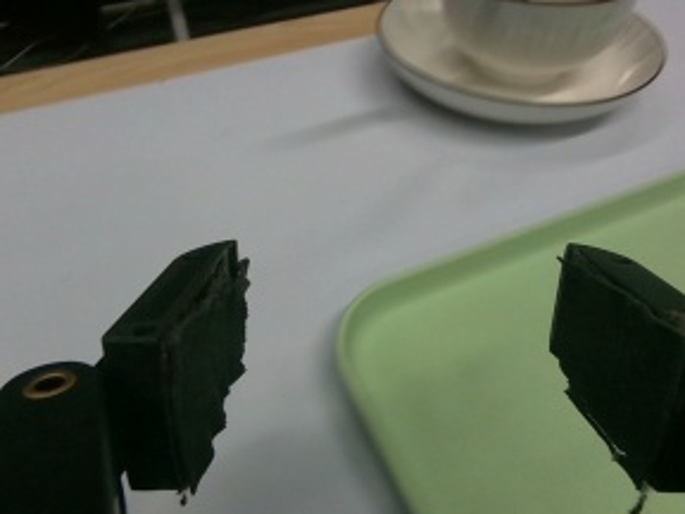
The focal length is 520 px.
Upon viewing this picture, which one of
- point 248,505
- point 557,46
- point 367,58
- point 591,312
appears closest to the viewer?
point 591,312

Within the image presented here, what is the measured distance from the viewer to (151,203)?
273 mm

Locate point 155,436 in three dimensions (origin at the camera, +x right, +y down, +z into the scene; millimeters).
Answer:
(-26, 25, 71)

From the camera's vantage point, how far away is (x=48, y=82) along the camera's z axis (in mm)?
398

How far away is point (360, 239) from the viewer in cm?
25.3

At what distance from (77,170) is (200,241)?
0.099 metres

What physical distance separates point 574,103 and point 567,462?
7.46 inches

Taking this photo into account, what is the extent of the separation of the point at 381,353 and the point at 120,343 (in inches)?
5.82

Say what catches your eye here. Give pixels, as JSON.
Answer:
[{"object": "saucer", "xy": [526, 89]}]

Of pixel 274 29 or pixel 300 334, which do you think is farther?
pixel 274 29

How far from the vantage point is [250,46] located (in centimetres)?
43.3

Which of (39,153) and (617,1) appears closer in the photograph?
(617,1)

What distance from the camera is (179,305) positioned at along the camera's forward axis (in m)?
0.076

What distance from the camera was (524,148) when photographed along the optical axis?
30.1 cm

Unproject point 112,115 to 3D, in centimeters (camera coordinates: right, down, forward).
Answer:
(-14.5, -9.0, 33.0)

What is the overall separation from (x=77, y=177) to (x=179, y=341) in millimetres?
257

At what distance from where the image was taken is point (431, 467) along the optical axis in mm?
176

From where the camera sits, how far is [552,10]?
0.874 ft
